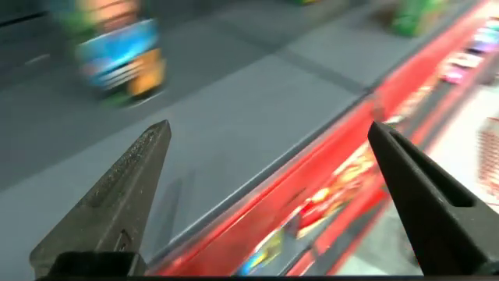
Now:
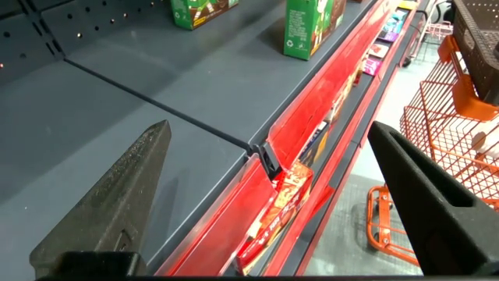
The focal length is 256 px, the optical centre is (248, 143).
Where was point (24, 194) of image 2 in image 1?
[187, 98]
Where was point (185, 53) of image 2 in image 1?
[300, 22]
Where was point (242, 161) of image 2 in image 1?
[355, 101]
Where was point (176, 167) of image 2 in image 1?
[302, 96]
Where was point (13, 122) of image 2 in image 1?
[171, 54]
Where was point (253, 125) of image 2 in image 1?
[365, 76]
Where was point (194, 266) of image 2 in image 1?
[311, 166]
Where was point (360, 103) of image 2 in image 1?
[436, 108]
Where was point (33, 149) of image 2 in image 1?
[188, 72]
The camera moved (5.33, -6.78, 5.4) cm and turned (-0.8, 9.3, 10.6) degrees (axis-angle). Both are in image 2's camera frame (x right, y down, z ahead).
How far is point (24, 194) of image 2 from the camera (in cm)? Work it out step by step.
In image 1: (187, 98)
Lens distortion: small
Corrected for the turn = (187, 98) rotated by (0.8, -9.3, -10.6) degrees = (133, 108)
Parallax in x = 133 - 24 = 109 px
Pixels from centre = 133 - 248 = -115 px
Depth = (focal length · move right - pixels from centre · move ahead) / parallax = (256 · 5.33 - (-115) · 5.4) / 109 = (1364.48 - (-621)) / 109 = 1985.48 / 109 = 18.2 cm
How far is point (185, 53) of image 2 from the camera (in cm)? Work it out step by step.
In image 1: (300, 22)
Lens distortion: small
Corrected for the turn = (300, 22) rotated by (0.8, -9.3, -10.6) degrees = (235, 15)
Parallax in x = 235 - 185 = 50 px
Pixels from centre = 235 - 248 = -13 px
Depth = (focal length · move right - pixels from centre · move ahead) / parallax = (256 · 5.33 - (-13) · 5.4) / 50 = (1364.48 - (-70.2)) / 50 = 1434.68 / 50 = 28.7 cm
